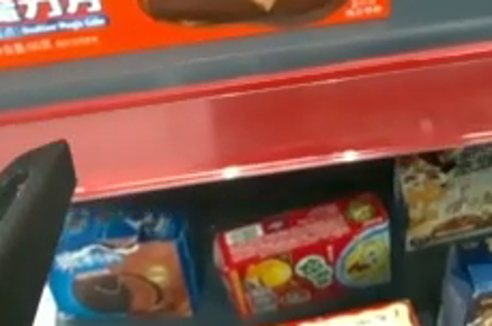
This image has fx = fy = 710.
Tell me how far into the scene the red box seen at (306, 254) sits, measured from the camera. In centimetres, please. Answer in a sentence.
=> The red box seen at (306, 254) appears at a camera distance of 56.2 cm.
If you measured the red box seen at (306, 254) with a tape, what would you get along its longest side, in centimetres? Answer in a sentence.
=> The actual length of the red box seen at (306, 254) is close to 13.6 cm.
